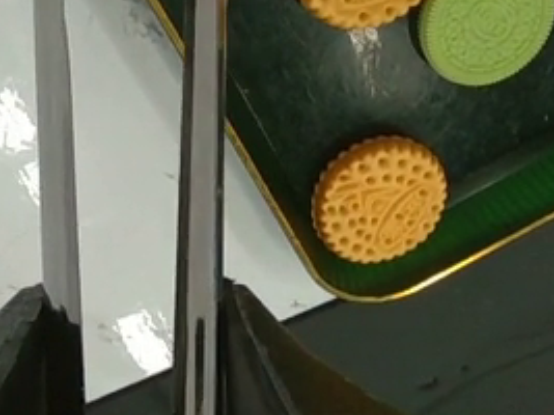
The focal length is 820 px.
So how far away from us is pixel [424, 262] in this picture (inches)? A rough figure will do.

12 in.

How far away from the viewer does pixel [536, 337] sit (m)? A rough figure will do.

0.36 m.

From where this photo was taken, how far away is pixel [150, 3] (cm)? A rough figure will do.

23 cm.

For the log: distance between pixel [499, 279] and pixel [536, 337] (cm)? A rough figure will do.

4 cm.

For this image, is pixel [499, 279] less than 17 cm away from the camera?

No.

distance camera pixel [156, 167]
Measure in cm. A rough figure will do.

28 cm.

